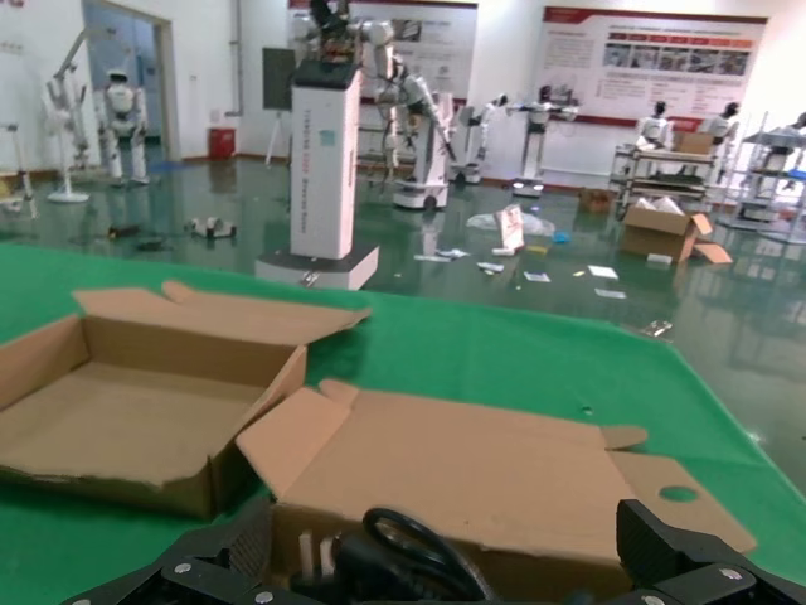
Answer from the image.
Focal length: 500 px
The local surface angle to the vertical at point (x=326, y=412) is 63°.
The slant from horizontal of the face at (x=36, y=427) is 2°.
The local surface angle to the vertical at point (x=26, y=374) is 10°.
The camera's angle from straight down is 69°.
